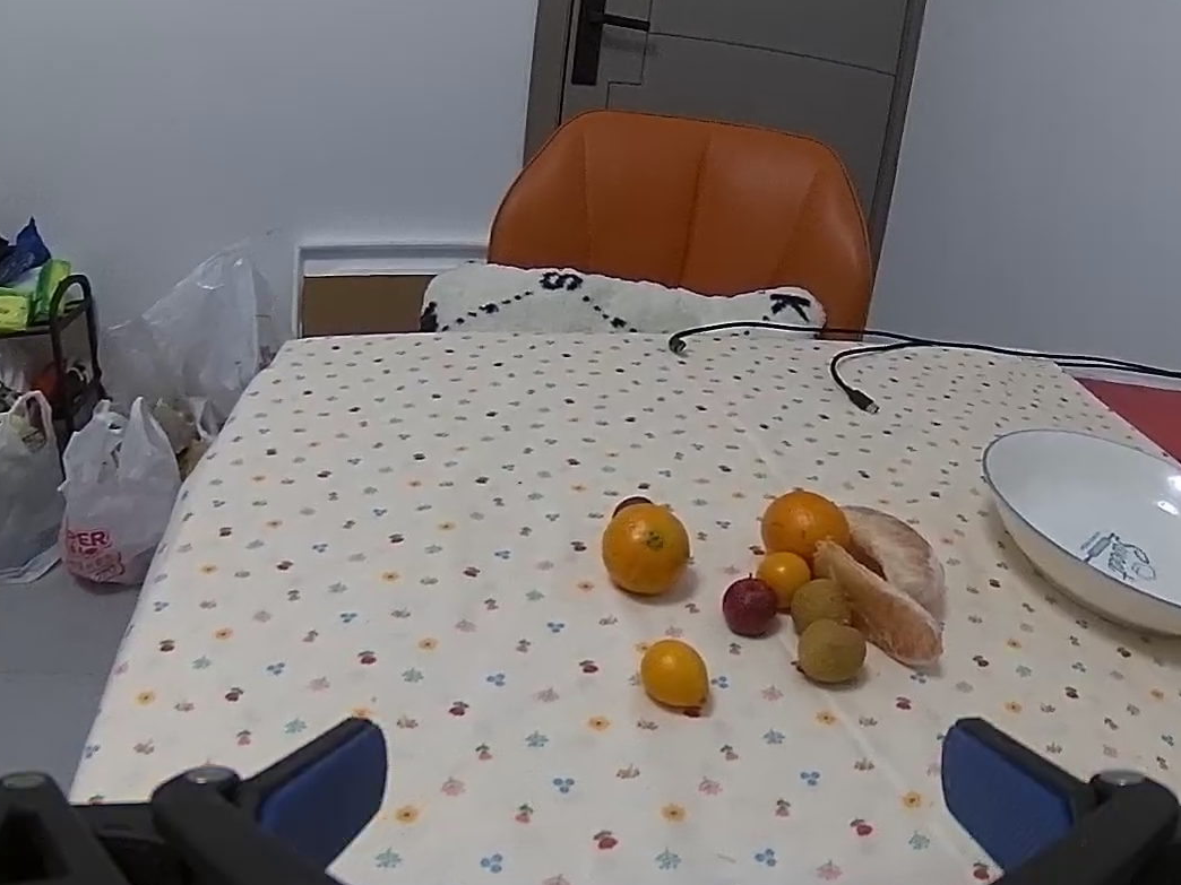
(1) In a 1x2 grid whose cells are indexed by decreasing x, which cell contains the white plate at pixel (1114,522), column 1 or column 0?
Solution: column 0
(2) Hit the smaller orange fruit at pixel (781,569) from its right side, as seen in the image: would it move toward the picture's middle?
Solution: yes
